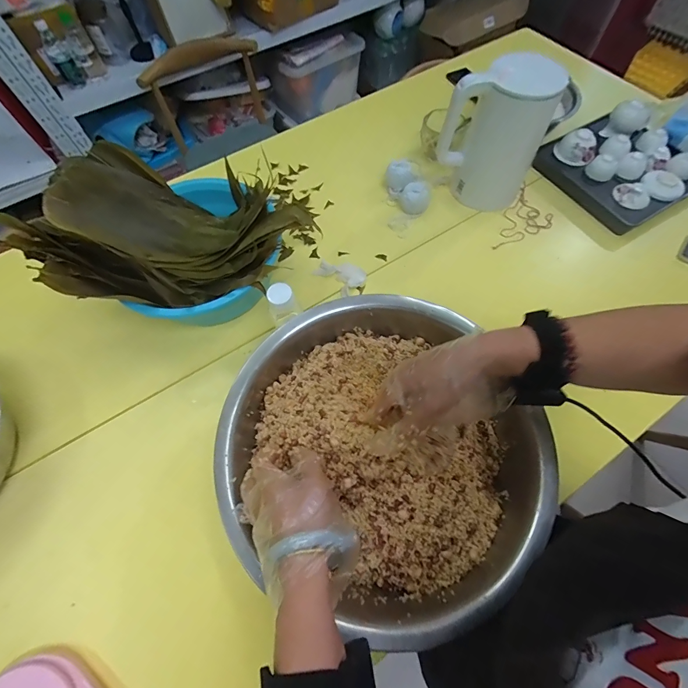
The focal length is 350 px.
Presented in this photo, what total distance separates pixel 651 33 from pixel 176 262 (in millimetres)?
1846

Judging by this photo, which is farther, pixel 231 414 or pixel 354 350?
pixel 354 350

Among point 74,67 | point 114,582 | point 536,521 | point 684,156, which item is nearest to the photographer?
point 536,521

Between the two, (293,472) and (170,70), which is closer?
(293,472)

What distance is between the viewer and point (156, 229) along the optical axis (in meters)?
0.593

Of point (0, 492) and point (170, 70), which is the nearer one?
point (0, 492)

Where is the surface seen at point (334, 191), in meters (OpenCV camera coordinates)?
(-0.022, -0.346, 0.790)

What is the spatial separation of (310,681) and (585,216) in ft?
2.789

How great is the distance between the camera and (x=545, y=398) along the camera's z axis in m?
0.368

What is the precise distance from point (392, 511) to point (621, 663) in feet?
0.794

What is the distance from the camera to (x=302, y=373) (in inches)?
19.13

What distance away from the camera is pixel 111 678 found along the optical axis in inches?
17.58

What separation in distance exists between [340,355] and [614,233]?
631 millimetres

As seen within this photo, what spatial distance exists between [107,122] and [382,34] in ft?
3.871

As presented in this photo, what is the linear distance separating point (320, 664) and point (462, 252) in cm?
67.2

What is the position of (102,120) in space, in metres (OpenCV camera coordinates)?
(-0.911, -0.841, 1.307)

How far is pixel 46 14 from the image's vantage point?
1.050 m

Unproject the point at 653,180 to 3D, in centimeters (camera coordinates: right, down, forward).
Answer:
(61.5, -32.6, 69.0)

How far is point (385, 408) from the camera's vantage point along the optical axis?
0.399m

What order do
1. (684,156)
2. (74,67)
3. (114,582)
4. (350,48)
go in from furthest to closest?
1. (350,48)
2. (74,67)
3. (684,156)
4. (114,582)

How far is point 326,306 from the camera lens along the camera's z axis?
522mm

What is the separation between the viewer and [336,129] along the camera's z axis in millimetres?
844

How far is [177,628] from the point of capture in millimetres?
480
